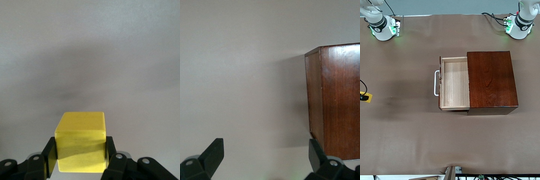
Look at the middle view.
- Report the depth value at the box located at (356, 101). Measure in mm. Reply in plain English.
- 408 millimeters from the camera.
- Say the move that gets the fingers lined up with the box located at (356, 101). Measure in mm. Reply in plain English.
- That's 240 millimeters to the right and 12 millimeters up.
